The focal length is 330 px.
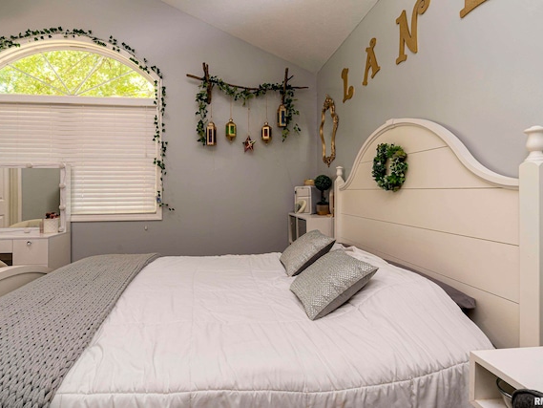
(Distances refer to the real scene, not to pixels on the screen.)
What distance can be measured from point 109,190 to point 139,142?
559mm

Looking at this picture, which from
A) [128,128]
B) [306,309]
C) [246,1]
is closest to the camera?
[306,309]

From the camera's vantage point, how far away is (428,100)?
5.42 feet

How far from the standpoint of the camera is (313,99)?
3.38 m

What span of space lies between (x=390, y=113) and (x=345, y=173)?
2.54ft

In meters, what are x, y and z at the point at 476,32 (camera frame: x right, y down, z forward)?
(0.83, -0.69, 1.34)

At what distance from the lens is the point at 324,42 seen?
283cm

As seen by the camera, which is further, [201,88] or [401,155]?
[201,88]

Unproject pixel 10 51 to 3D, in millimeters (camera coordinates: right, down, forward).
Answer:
(-2478, -1447, 2999)

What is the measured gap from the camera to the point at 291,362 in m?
0.98

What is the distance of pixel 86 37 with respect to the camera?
10.0 feet

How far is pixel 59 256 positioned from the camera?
2906mm

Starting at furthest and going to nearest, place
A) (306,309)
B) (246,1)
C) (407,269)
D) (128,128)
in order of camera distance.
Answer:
(128,128) → (246,1) → (407,269) → (306,309)

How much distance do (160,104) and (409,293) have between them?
281cm

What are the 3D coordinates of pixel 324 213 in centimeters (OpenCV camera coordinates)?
(47, 8, 289)

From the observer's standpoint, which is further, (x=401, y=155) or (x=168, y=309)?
(x=401, y=155)

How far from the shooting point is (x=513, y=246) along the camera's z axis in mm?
1118

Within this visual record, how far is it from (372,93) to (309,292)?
4.93 ft

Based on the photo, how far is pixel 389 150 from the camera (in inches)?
70.4

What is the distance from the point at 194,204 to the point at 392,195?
6.57ft

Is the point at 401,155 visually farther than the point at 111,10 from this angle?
No

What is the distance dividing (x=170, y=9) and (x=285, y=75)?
131cm

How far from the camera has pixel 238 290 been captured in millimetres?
1606
